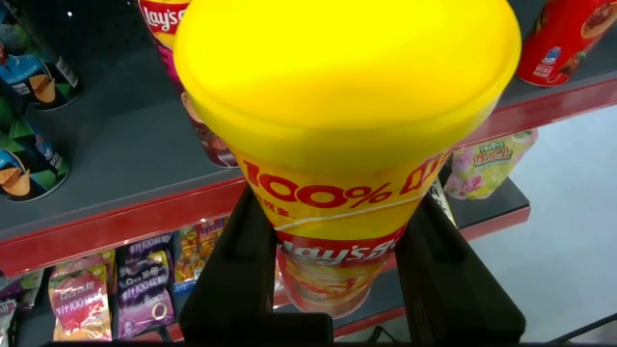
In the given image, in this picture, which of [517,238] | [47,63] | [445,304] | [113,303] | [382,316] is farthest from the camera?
[517,238]

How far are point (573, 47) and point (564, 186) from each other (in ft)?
4.552

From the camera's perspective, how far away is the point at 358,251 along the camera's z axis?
84 millimetres

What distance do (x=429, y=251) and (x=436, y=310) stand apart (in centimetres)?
1.6

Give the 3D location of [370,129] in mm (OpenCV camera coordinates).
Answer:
(9, -8, 46)

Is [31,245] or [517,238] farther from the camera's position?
[517,238]

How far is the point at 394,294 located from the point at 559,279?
2.296ft

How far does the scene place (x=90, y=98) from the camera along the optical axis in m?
0.413

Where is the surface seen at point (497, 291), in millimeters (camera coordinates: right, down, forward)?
(43, 25, 70)

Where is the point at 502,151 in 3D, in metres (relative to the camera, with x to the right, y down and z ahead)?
(0.422, -0.063, 0.671)

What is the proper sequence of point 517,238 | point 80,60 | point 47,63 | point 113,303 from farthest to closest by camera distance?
point 517,238 > point 113,303 > point 80,60 > point 47,63

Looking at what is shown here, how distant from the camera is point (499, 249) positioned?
1.233m

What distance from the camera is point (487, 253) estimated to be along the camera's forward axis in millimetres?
1227

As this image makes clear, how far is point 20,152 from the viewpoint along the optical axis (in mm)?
292

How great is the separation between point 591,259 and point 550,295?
0.257 m

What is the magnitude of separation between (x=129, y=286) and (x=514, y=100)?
2.507 ft

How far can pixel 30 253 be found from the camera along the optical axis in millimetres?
307

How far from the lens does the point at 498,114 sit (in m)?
0.361

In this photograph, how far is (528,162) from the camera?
1.458 meters

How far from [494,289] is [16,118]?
386mm

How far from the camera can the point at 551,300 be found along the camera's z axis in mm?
1147

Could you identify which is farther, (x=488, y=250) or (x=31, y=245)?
(x=488, y=250)

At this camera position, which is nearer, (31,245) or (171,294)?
(31,245)
